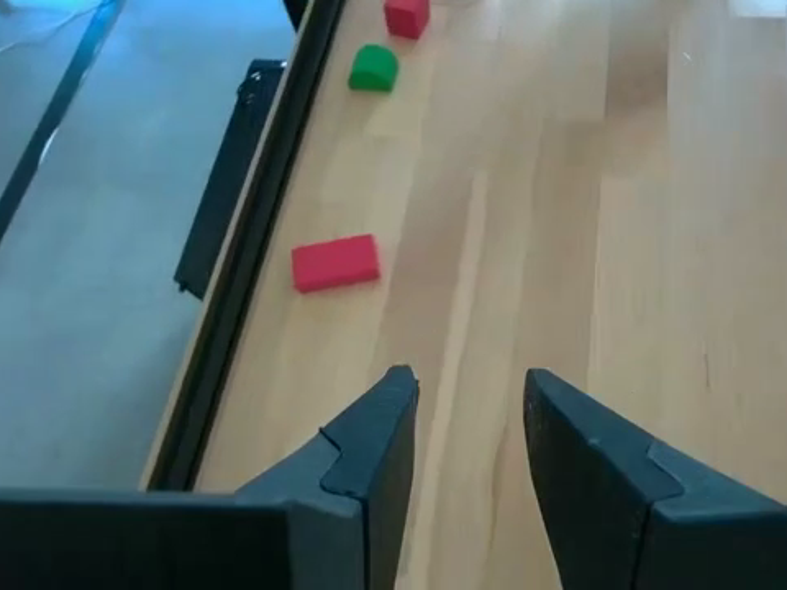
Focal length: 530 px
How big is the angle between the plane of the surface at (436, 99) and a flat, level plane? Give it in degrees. about 0°
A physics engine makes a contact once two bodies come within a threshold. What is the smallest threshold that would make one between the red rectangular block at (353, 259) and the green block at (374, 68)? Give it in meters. about 0.145m
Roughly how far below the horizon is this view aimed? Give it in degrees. about 65°
